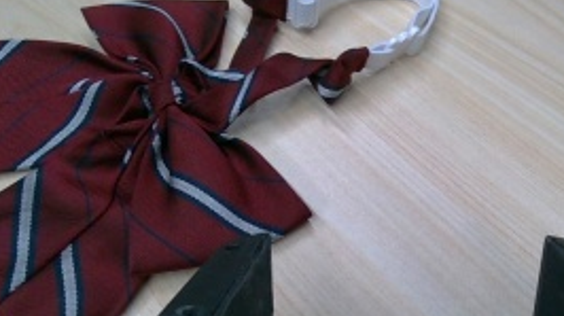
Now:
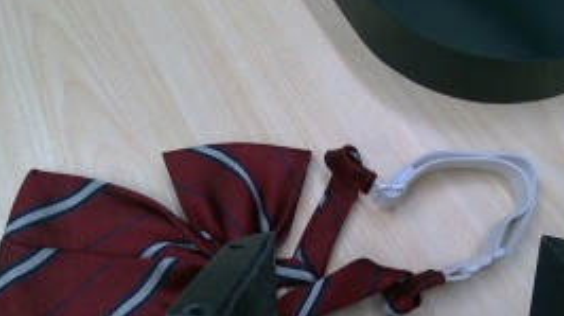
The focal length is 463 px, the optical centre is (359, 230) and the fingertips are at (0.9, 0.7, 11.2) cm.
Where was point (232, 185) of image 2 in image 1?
[154, 23]
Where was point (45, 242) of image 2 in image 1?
out of view
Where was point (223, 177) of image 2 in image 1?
[144, 18]
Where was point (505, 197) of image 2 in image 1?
[413, 11]
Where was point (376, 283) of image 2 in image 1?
[301, 71]
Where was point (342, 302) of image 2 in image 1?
[273, 87]
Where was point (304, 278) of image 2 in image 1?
[235, 79]
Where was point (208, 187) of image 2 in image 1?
[130, 28]
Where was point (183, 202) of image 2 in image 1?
[106, 44]
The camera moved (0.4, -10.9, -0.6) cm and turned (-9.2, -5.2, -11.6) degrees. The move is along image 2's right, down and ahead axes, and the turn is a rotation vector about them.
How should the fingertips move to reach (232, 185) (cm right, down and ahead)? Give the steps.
Match in image 1: (154, 23)
Lens distortion: small
Without the rotation = (154, 23) rotated by (9.2, 5.2, 11.6) degrees = (241, -101)
Shift in y = -101 − 185 = -286 px
Pixels from centre = -101 − 230 = -331 px
Depth = (focal length × move down − pixels from centre × move ahead) / shift = (463 × (-10.9) − (-331) × (-0.6)) / (-286) = (-5046.7 − 198.6) / (-286) = -5245.3 / (-286) = 18.3 cm
Right of the camera = (x − centre x) × depth / focal length = (232 − 359) × 18.3 / 463 = -5.0 cm
Down from the camera = (y − centre y) × depth / focal length = (185 − 230) × 18.3 / 463 = -1.8 cm
From the fingertips = (right, down, depth) − fingertips = (-5.0, -1.8, 18.3) − (0.9, 0.7, 11.2) = (-5.9, -2.5, 7.1) cm
Between the fingers? no
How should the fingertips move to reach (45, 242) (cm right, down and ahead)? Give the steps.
Match in image 1: out of view, so can't triangulate
Depth ≈ 17.5 cm
Right of the camera = (x − centre x) × depth / focal length = (45 − 359) × 17.5 / 463 = -11.9 cm
Down from the camera = (y − centre y) × depth / focal length = (242 − 230) × 17.5 / 463 = 0.5 cm
From the fingertips = (right, down, depth) − fingertips = (-11.9, 0.5, 17.5) − (0.9, 0.7, 11.2) = (-12.8, -0.2, 6.3) cm
Between the fingers? no
